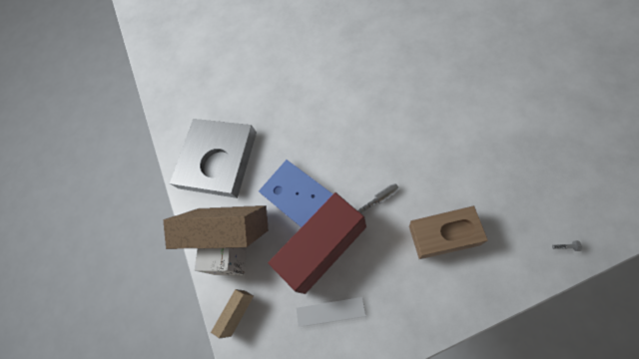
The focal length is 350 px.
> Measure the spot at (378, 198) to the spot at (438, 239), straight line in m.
0.089 m
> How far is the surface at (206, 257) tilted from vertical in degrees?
90 degrees
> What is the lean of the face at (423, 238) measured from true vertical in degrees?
89 degrees
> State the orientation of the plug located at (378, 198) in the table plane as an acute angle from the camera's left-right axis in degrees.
32 degrees
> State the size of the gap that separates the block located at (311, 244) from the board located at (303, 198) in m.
0.008 m
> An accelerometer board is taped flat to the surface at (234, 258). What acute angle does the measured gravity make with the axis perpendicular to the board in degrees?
90 degrees
